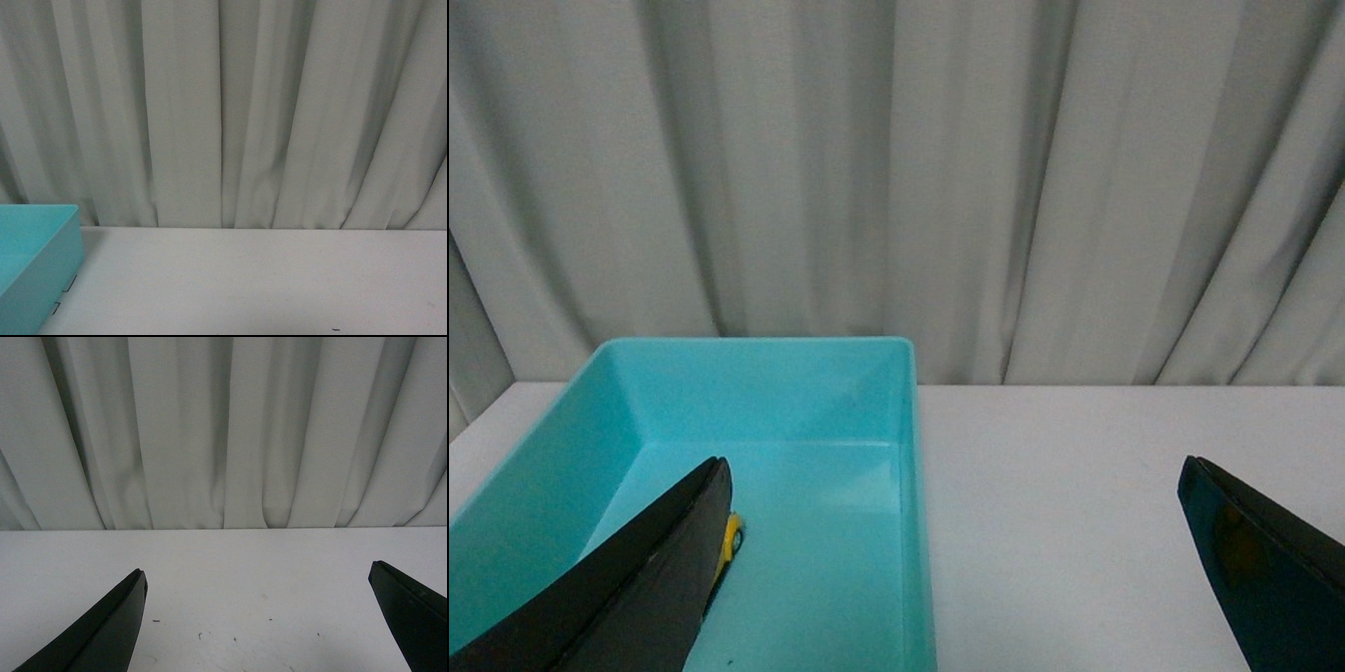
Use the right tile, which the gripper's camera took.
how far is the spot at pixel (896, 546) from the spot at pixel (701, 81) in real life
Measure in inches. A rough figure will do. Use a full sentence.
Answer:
The vector from the spot at pixel (701, 81) to the spot at pixel (896, 546) has a length of 14 inches.
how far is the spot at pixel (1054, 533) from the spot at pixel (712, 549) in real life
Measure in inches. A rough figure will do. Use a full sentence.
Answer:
The vector from the spot at pixel (712, 549) to the spot at pixel (1054, 533) has a length of 14 inches.
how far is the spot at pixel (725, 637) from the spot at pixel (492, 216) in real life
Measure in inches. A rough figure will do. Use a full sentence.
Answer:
The vector from the spot at pixel (492, 216) to the spot at pixel (725, 637) has a length of 15 inches.
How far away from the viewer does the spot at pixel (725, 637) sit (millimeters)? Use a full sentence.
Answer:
Along the camera's viewing axis, the spot at pixel (725, 637) is 333 millimeters out.
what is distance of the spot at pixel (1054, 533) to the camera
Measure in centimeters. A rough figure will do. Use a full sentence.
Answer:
The range from the camera to the spot at pixel (1054, 533) is 41 centimeters.
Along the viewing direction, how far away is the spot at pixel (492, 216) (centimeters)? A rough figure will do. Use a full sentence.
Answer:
The estimated depth of the spot at pixel (492, 216) from the camera is 44 centimeters.
